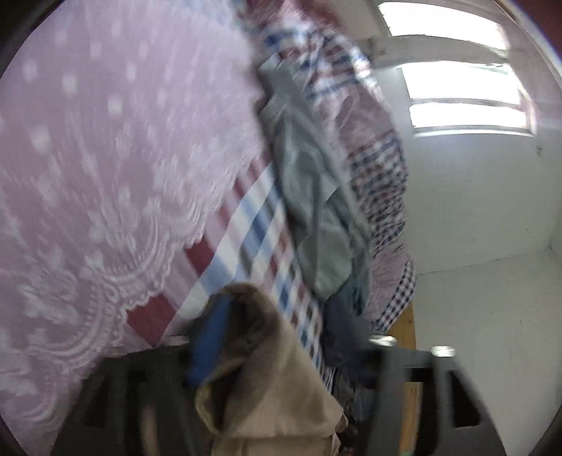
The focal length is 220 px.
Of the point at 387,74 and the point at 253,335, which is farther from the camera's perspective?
the point at 387,74

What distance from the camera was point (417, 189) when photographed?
1.155 metres

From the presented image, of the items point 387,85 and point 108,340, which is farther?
point 387,85

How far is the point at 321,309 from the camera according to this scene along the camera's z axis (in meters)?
0.420

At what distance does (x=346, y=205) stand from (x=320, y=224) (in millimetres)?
252

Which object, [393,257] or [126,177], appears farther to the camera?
[393,257]

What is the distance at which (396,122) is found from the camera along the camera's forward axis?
0.943 meters

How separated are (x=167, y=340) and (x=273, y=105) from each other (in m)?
0.323

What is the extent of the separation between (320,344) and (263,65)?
0.545 m

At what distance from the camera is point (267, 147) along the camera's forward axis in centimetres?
29.4

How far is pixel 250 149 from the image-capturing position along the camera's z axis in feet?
0.796

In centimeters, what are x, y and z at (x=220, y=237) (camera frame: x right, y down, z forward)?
(-4.1, -0.5, 15.4)

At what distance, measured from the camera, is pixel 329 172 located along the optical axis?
0.454m

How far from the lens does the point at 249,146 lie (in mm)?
241

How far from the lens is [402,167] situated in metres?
0.792

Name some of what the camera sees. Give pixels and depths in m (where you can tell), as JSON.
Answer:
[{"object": "beige garment", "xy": [274, 379]}, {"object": "grey garment", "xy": [316, 210], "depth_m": 0.362}, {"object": "checked sheet", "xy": [246, 225], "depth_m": 0.205}, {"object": "pink lace-edged cover", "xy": [105, 158]}]

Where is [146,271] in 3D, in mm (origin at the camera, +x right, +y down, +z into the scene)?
(-62, 13, 90)

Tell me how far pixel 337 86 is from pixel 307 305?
1.993 feet
